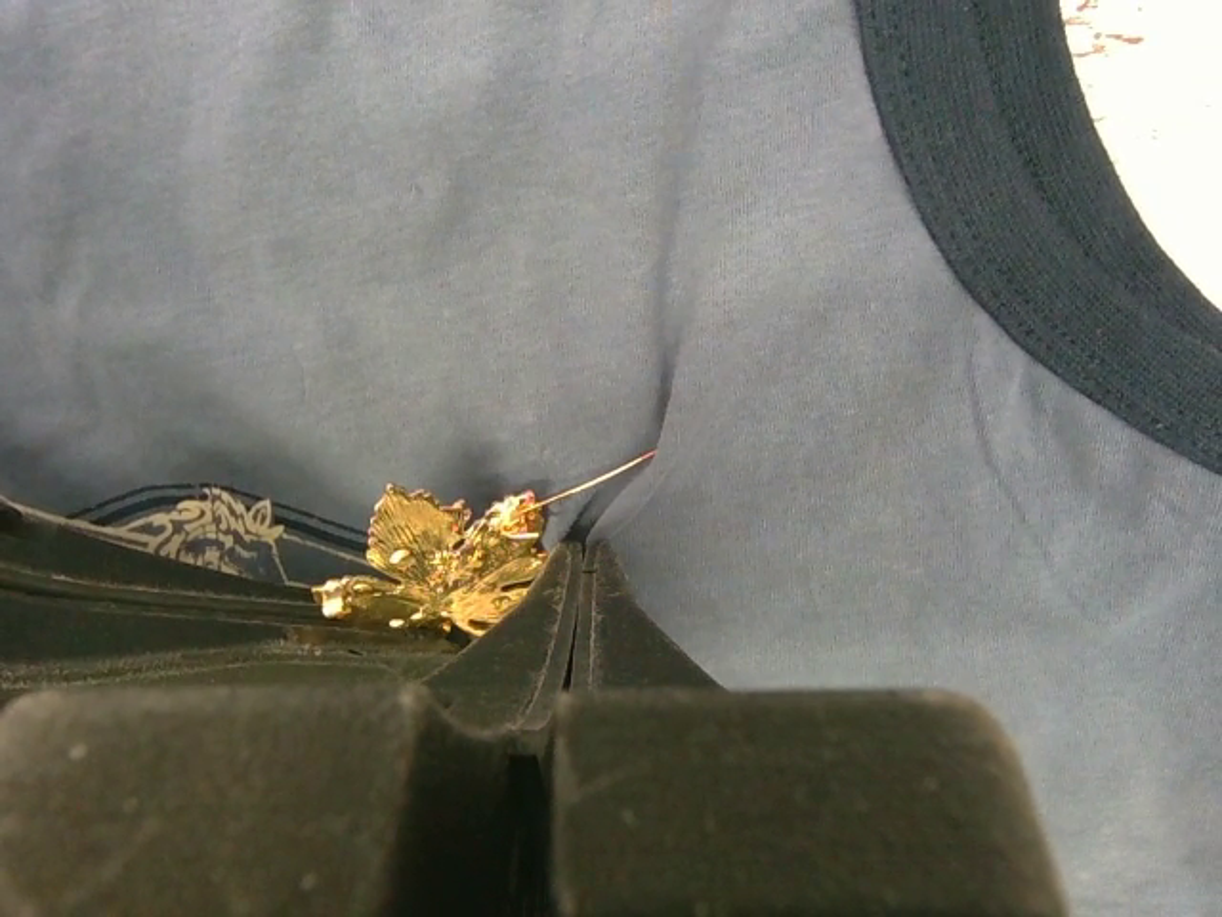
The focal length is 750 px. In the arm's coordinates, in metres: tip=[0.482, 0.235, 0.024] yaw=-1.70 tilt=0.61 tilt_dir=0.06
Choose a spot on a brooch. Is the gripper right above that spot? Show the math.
Brooch: at (436, 564)
Spot straight below the gripper: (588, 555)
Error right in the image ≈ -0.028 m
Error up in the image ≈ 0.002 m
Image right, in the arm's axes = (cos(yaw), sin(yaw)) = (cos(-1.70), sin(-1.70)) = (-0.129, -0.992)
Image up, in the arm's axes = (-sin(yaw), cos(yaw)) = (0.992, -0.129)
Move = error right * image right + error up * image up = -0.028 * (-0.129, -0.992) + 0.002 * (0.992, -0.129) = (0.006, 0.028) m
Target = tip + move = (0.482, 0.235) + (0.006, 0.028) = (0.488, 0.263) m
Distance to move = sqrt(0.006^2 + 0.028^2) = 0.029 m
Lined up (within 0.02 m)? 0.029 >= 0.02, so no
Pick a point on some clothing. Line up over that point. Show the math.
Clothing: at (380, 232)
Spot straight below the gripper: (588, 555)
Error right in the image ≈ -0.037 m
Error up in the image ≈ 0.063 m
Image right, in the arm's axes = (cos(yaw), sin(yaw)) = (cos(-1.70), sin(-1.70)) = (-0.129, -0.992)
Image up, in the arm's axes = (-sin(yaw), cos(yaw)) = (0.992, -0.129)
Move = error right * image right + error up * image up = -0.037 * (-0.129, -0.992) + 0.063 * (0.992, -0.129) = (0.067, 0.029) m
Target = tip + move = (0.482, 0.235) + (0.067, 0.029) = (0.549, 0.264) m
Distance to move = sqrt(0.067^2 + 0.029^2) = 0.073 m
Already lined up (within 0.02 m)? 0.073 >= 0.02, so no
